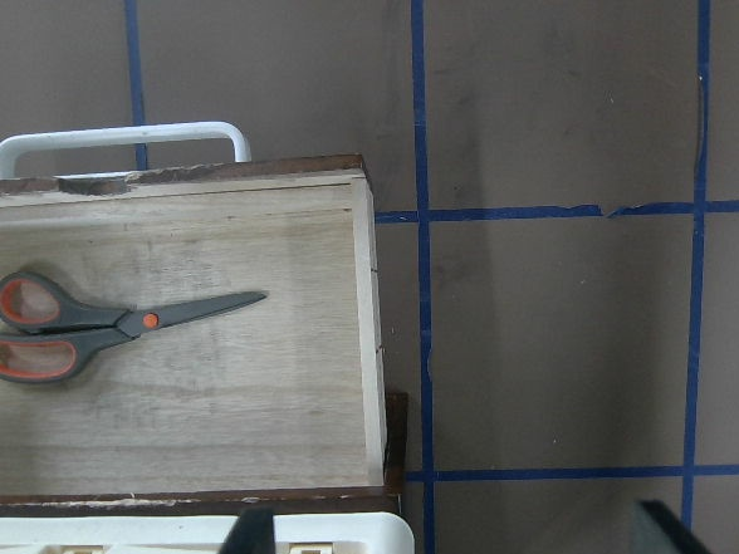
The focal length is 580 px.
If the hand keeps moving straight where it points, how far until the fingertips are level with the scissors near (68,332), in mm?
Something like 243 millimeters.

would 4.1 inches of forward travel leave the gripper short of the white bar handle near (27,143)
yes

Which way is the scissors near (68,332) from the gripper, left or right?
It's left for the scissors near (68,332).

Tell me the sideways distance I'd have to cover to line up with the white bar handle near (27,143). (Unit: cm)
25.6 centimeters left, approximately.

